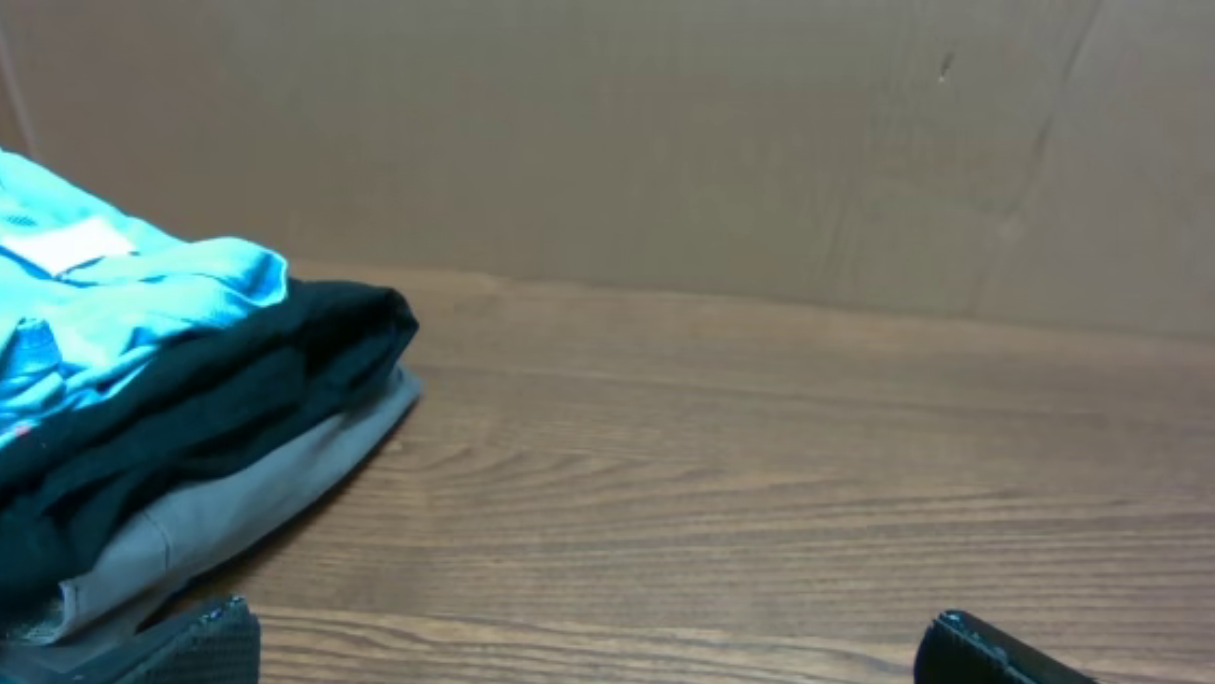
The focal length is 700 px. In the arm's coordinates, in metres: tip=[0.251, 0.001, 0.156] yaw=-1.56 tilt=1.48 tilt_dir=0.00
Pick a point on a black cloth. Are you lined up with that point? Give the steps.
Black cloth: at (16, 517)
Going straight down, the gripper lands: below the picture
Error right in the picture ≈ -0.166 m
Error up in the picture ≈ 0.096 m
Picture right, in the arm's axes = (cos(yaw), sin(yaw)) = (cos(-1.56), sin(-1.56)) = (0.011, -1.000)
Picture up, in the arm's axes = (-sin(yaw), cos(yaw)) = (1.000, 0.011)
Move = error right × picture right + error up × picture up = -0.166 × (0.011, -1.000) + 0.096 × (1.000, 0.011) = (0.094, 0.167) m
Goal = tip + move = (0.251, 0.001) + (0.094, 0.167) = (0.345, 0.168) m
Length of the move = √(0.094² + 0.167²) = 0.192 m
Lined up (within 0.02 m)? 0.192 ≥ 0.02, so no
